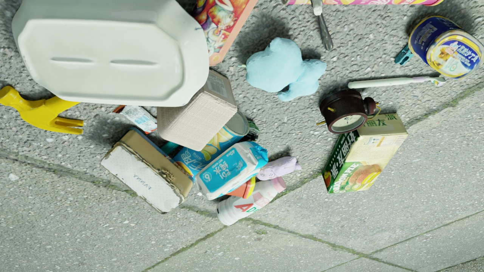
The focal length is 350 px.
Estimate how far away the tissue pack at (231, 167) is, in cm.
66.4
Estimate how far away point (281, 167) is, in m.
0.803
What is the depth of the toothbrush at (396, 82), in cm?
65.5
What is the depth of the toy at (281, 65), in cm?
57.1
